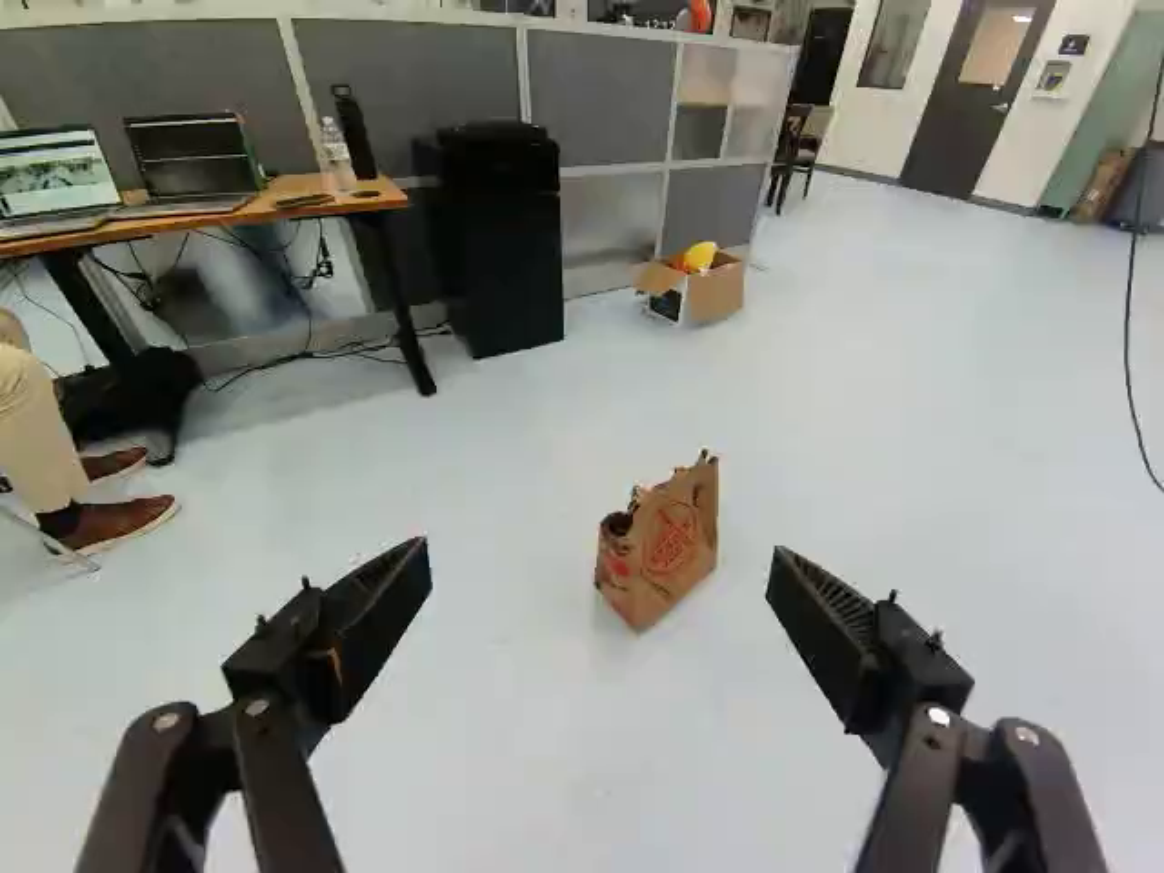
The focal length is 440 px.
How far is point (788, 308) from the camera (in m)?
2.526
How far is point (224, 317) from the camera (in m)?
1.745
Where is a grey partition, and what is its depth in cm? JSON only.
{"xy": [448, 80], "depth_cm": 163.6}
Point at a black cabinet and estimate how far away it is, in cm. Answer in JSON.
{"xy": [508, 273], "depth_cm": 179.3}
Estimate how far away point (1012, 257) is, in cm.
351.6
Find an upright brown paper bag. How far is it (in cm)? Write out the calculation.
Location: (659, 550)
Opposite edges: (603, 594), (717, 489)
Size in the image = √((717 − 603)² + (594 − 489)²) = 155 px
Physical size ≈ 36.5 cm
Depth = focal length × physical size / size in the image = 440 × 36.5 / 155 = 103.6 cm
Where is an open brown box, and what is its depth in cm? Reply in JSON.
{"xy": [715, 293], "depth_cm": 223.5}
